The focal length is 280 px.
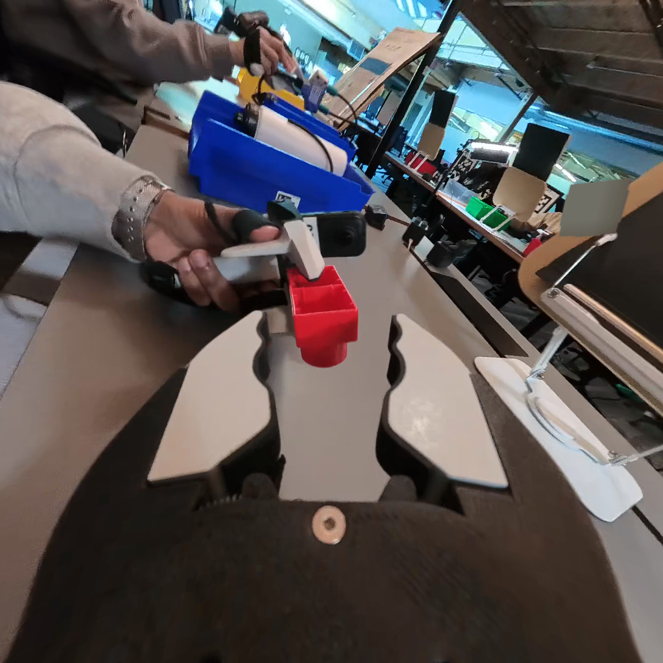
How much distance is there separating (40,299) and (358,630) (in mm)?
999

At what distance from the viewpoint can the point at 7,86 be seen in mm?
209

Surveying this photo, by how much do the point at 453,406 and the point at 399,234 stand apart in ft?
2.537

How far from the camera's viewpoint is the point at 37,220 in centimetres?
23.0

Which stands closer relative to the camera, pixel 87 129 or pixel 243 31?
pixel 87 129

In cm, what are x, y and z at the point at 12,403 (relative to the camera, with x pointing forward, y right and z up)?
(15.6, -17.7, -4.0)

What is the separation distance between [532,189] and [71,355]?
7.255ft

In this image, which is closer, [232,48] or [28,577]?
[28,577]

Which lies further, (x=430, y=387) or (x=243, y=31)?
(x=243, y=31)

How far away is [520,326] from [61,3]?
3.750 metres

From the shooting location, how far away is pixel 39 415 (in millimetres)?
158

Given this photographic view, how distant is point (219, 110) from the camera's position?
0.508m

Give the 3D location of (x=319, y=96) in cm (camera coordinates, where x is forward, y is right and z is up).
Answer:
(72.9, -3.0, 61.3)

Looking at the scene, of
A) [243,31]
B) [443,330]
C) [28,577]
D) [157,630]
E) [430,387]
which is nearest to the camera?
[157,630]

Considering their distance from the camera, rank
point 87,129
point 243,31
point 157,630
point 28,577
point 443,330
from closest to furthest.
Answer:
point 157,630
point 28,577
point 87,129
point 443,330
point 243,31

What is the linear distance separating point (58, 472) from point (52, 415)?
0.034 m

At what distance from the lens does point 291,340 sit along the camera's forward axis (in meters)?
0.291

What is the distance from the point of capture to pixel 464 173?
2.995 metres

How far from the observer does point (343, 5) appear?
4.689m

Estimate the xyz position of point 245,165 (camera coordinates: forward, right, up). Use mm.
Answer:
(409, -124, 243)

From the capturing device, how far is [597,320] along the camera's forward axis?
0.309 meters

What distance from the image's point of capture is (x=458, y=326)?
0.505 m

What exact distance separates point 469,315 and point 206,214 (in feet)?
1.696
